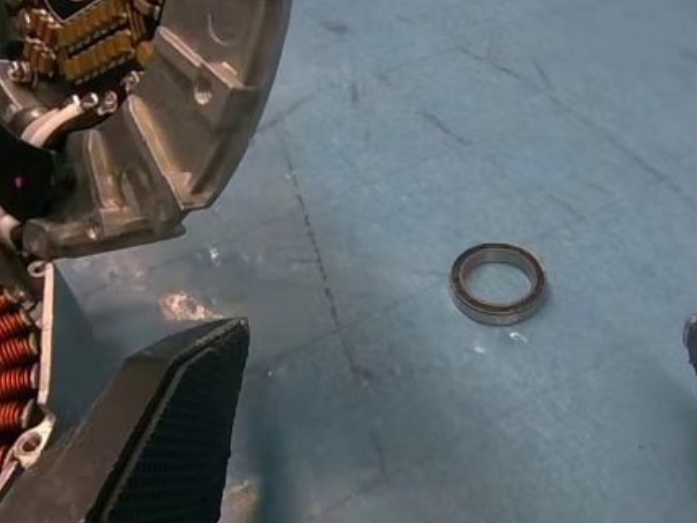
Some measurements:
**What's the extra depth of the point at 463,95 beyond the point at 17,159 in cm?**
7.8 cm

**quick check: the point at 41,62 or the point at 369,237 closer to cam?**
the point at 41,62

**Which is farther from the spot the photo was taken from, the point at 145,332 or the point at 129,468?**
the point at 145,332

